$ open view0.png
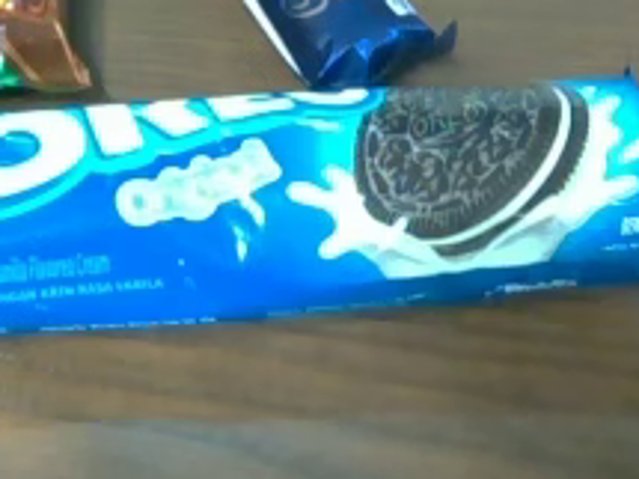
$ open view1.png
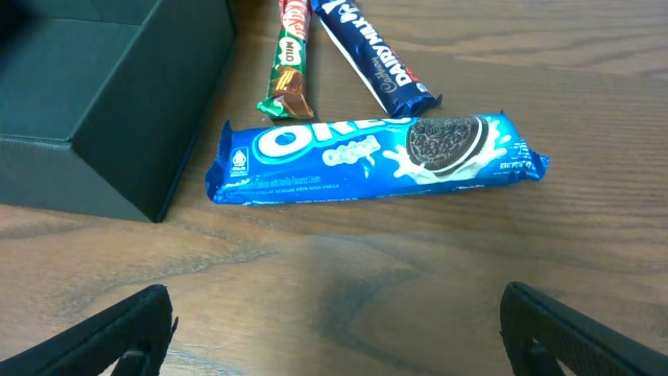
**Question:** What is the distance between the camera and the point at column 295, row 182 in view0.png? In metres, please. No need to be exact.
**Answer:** 0.19

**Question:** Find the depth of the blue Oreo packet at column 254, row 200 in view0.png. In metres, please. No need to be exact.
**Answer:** 0.18

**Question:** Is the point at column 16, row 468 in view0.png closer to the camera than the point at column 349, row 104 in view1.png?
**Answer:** Yep

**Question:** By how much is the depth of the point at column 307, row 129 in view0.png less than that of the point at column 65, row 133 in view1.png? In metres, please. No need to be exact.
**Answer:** 0.04

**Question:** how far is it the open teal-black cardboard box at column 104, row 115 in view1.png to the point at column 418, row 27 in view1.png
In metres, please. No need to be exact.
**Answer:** 0.25

